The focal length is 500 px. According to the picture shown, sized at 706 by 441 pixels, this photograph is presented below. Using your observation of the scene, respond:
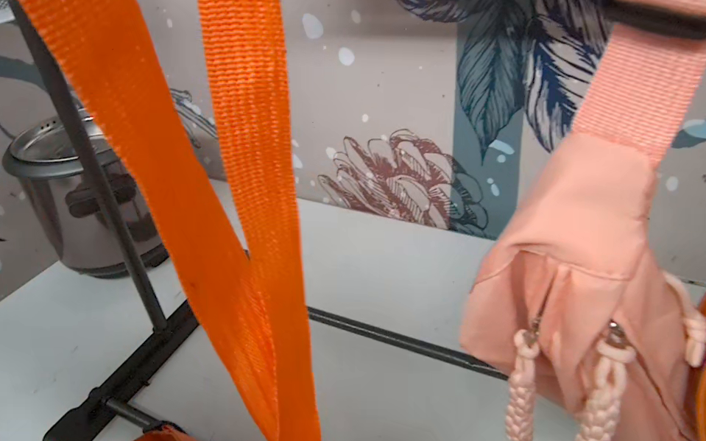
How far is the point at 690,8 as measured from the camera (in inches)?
7.22

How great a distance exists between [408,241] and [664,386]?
43.0 centimetres

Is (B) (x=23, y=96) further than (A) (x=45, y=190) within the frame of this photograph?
Yes

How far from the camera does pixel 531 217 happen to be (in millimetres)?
245

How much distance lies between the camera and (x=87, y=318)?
1.978ft

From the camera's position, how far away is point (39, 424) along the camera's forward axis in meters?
0.477

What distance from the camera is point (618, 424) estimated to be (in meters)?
0.279

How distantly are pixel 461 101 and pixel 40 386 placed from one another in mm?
589

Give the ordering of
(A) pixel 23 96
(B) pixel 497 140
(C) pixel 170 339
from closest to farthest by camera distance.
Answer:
1. (C) pixel 170 339
2. (B) pixel 497 140
3. (A) pixel 23 96

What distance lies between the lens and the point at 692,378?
0.883 ft

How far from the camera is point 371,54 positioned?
66.9 centimetres

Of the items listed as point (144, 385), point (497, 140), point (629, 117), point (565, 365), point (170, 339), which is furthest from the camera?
point (497, 140)

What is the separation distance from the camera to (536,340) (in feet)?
0.866

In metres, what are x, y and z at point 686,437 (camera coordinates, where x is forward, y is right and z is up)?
(0.284, 0.181, -0.112)

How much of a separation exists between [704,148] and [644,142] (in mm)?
415

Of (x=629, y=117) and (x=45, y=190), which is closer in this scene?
(x=629, y=117)

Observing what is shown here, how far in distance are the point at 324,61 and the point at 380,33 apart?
3.76 inches

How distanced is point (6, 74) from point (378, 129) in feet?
1.781

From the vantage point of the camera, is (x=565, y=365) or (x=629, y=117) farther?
(x=565, y=365)

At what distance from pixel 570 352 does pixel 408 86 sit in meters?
0.473

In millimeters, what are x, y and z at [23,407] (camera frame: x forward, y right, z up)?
(497, -357, -189)

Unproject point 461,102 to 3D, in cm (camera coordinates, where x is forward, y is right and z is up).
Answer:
(64.3, 13.2, 13.6)

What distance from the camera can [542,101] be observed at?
0.599 metres
